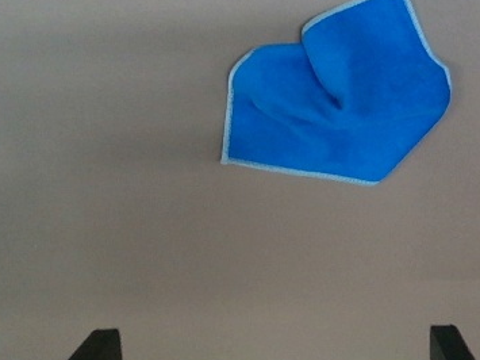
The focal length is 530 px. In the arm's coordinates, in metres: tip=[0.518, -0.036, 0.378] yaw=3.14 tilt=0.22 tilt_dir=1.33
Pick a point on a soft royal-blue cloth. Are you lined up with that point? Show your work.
Soft royal-blue cloth: pixel (334, 104)
Spot straight below the gripper: (316, 84)
Gap right in the picture ≈ 0.017 m
Gap up in the picture ≈ -0.018 m
Picture right, in the arm's axes = (cos(yaw), sin(yaw)) = (cos(3.14), sin(3.14)) = (-1.000, 0.002)
Picture up, in the arm's axes = (-sin(yaw), cos(yaw)) = (-0.002, -1.000)
Move = gap right · picture right + gap up · picture up = 0.017 · (-1.000, 0.002) + (-0.018) · (-0.002, -1.000) = (-0.017, 0.018) m
Target = tip + move = (0.518, -0.036) + (-0.017, 0.018) = (0.501, -0.018) m
Distance to move = √((-0.017)² + 0.018²) = 0.025 m
Lined up (within 0.02 m)? 0.025 ≥ 0.02, so no
